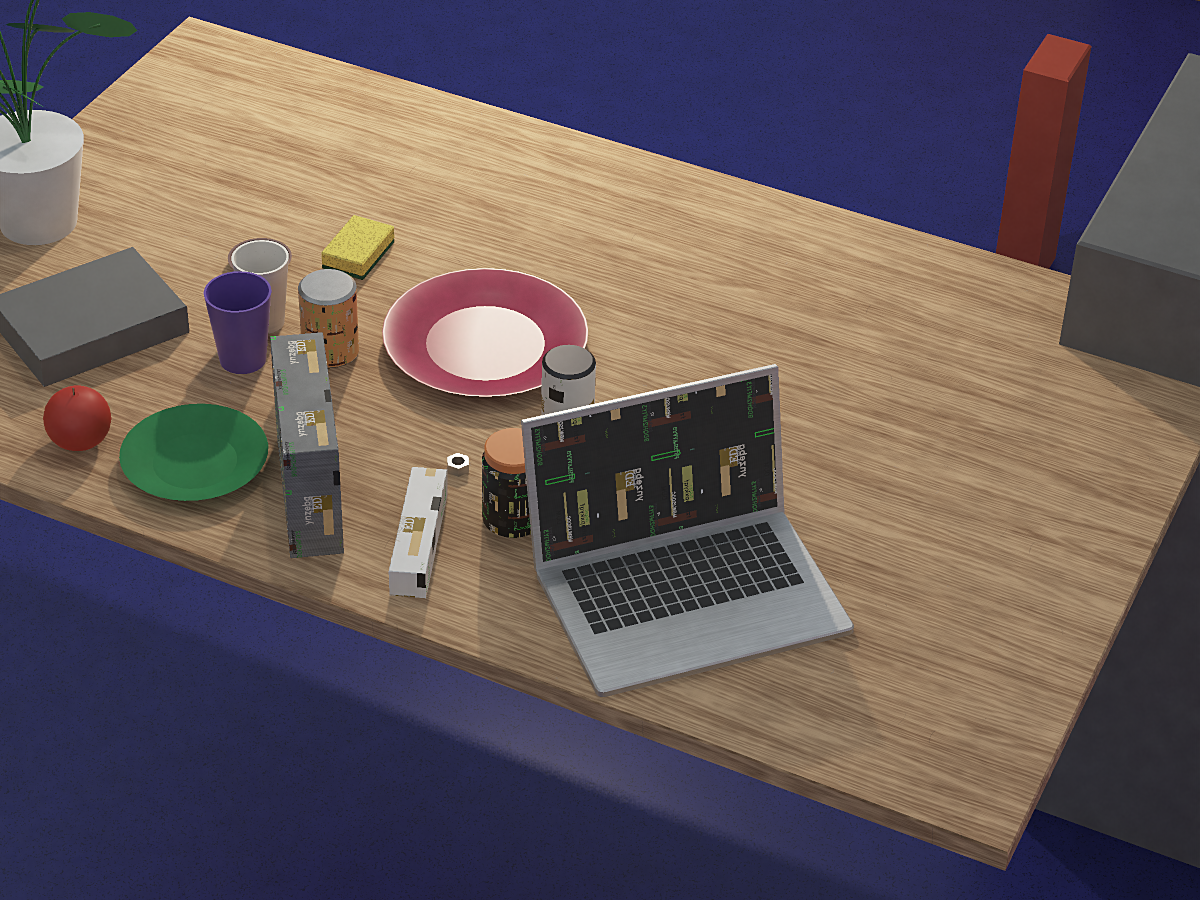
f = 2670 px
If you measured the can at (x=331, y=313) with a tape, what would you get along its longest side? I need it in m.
0.13 m.
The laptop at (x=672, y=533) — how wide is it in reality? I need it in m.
0.32 m.
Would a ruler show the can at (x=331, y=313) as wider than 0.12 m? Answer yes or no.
No.
